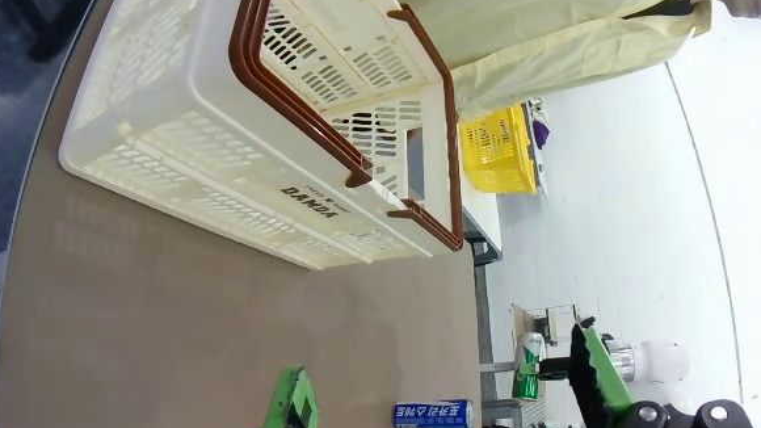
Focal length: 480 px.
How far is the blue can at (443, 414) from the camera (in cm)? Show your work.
True span ≈ 13.4 cm
Edges: (392, 414), (473, 414)
Span in pixels = 473 - 392 = 81 px
Distance from the camera = focal length × true span / span in pixels = 480 × 13.4 / 81 = 79.4 cm
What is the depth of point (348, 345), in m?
0.678
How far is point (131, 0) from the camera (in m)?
0.329
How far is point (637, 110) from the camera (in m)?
4.401
